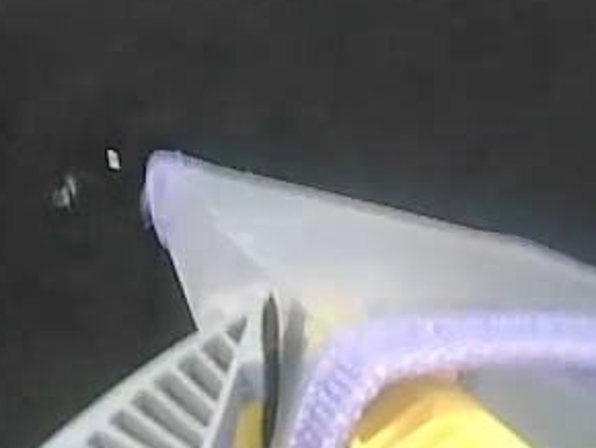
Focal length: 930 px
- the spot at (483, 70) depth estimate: 349 millimeters
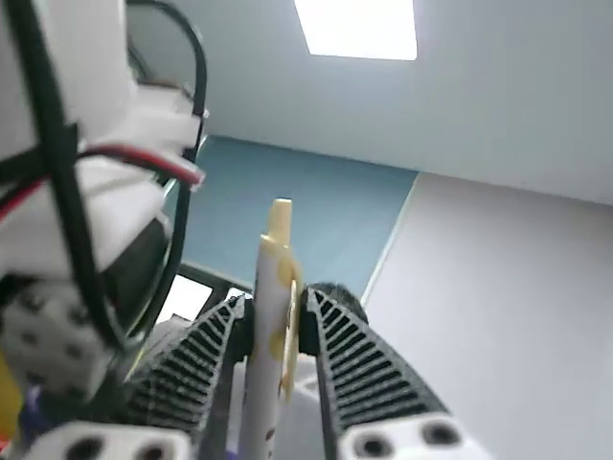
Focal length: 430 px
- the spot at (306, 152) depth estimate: 3198 millimeters
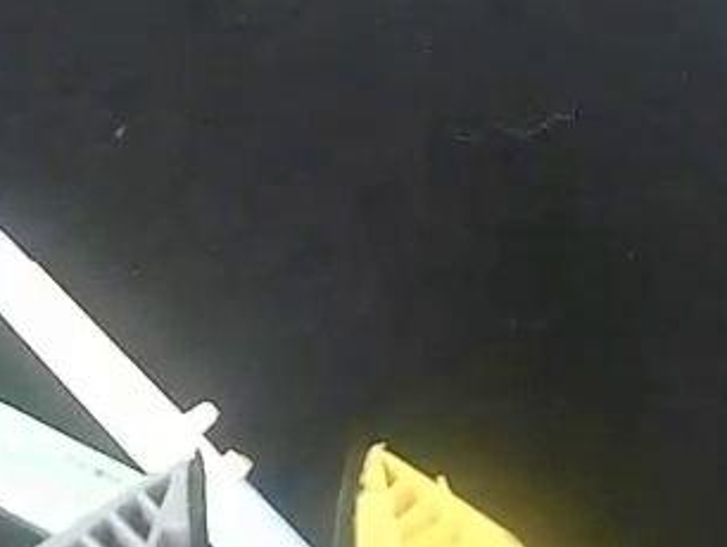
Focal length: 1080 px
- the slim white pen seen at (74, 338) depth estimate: 220 millimeters
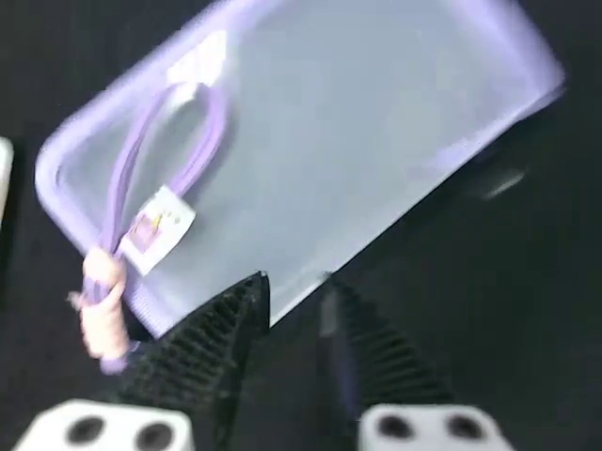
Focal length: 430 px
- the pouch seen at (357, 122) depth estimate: 202 millimeters
